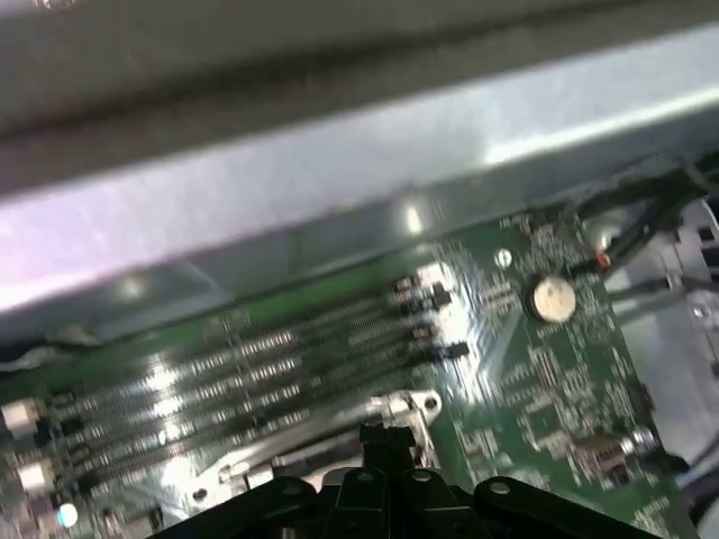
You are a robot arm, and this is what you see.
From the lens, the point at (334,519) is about 90 millimetres away.
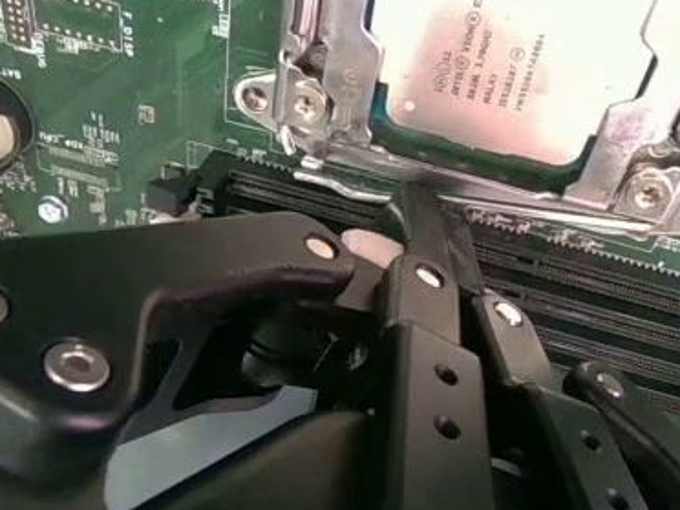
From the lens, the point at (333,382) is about 111 millimetres away.
